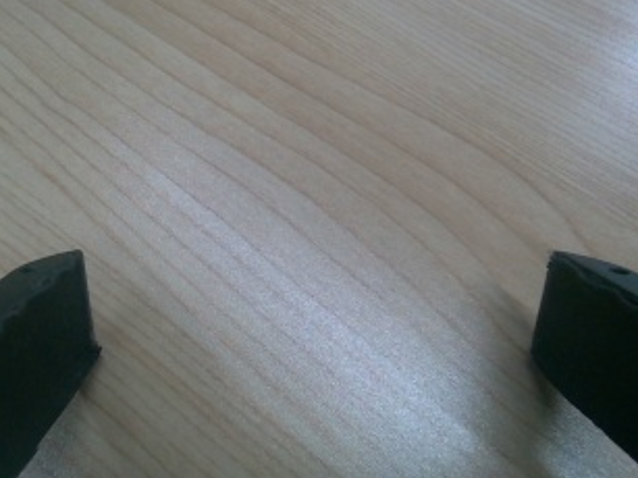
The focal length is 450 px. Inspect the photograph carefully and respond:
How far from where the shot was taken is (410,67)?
0.14 m

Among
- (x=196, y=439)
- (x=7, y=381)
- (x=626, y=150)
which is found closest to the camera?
(x=7, y=381)

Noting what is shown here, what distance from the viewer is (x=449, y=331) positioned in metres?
0.10

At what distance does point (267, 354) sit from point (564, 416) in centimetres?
6.1

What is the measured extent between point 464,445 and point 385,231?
0.159 feet

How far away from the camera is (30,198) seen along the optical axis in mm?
106

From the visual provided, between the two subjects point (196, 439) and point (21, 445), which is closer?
point (21, 445)

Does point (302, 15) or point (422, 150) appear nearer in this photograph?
point (422, 150)

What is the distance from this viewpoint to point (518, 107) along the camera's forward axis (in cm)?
13.3

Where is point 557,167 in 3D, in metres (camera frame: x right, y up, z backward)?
(0.062, 0.019, -0.125)

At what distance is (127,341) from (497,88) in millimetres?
121

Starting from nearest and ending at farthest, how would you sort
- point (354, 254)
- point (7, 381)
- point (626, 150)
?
point (7, 381), point (354, 254), point (626, 150)

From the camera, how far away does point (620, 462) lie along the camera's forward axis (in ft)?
0.31

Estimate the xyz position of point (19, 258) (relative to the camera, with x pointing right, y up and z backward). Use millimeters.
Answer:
(-70, -5, -99)

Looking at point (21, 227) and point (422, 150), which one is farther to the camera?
point (422, 150)

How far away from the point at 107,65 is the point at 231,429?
0.11 meters

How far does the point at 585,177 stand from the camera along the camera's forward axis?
0.12 meters

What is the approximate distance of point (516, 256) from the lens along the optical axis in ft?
0.37

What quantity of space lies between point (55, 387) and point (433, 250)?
0.274 feet

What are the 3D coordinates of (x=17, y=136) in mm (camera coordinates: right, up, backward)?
(-81, 28, -114)

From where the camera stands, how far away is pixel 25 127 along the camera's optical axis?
115 millimetres

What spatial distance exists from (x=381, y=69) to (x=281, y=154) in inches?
1.69

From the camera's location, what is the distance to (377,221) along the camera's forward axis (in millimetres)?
112
